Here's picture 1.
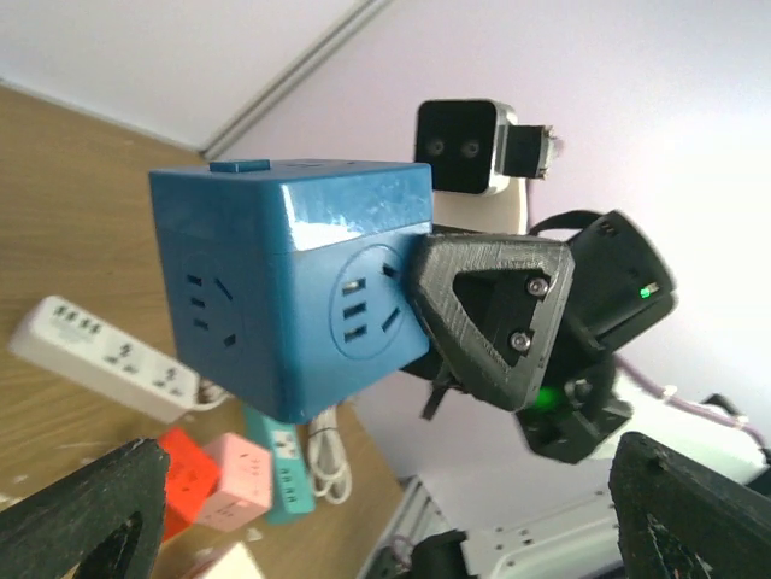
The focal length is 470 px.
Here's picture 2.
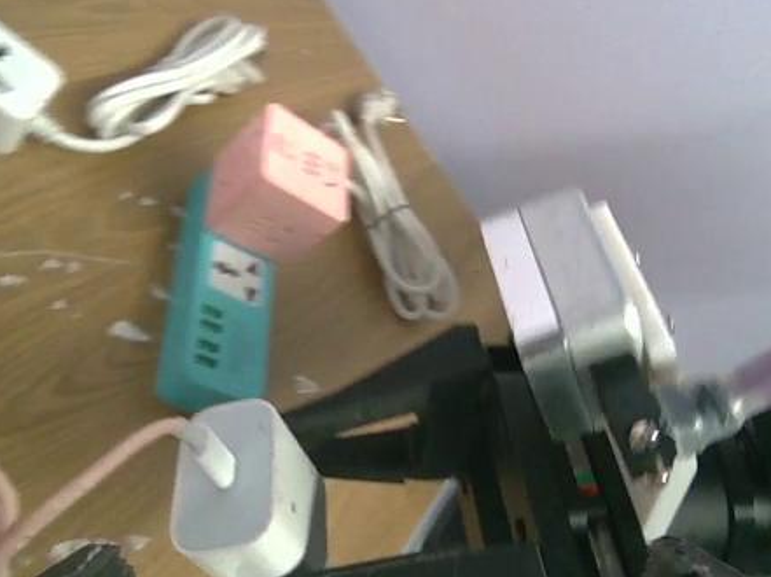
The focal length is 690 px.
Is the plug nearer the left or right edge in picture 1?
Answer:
left
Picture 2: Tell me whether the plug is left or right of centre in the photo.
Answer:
left
